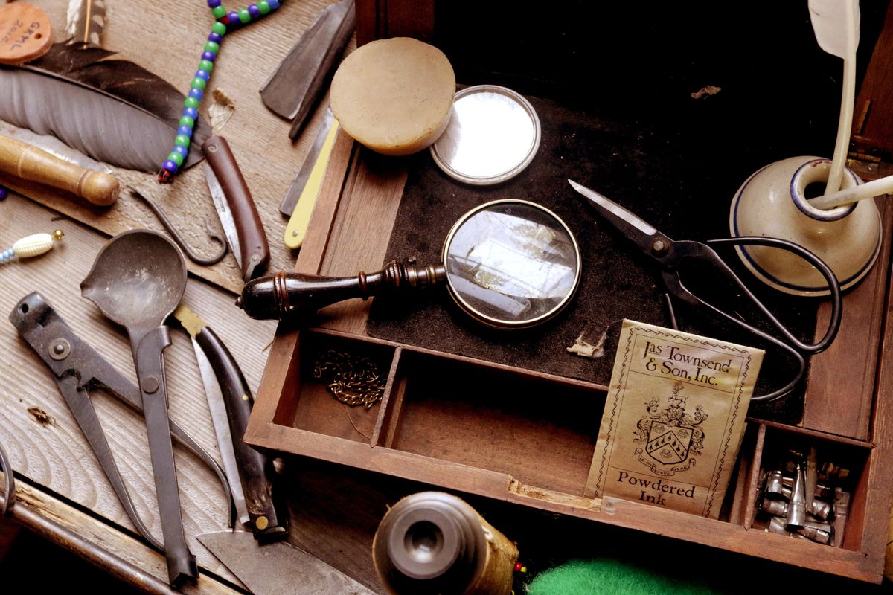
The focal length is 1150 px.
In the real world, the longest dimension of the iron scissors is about 0.164 m.
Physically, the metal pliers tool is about 0.174 m in length.
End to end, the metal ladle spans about 0.204 m.
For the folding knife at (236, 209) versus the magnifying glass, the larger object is the magnifying glass.
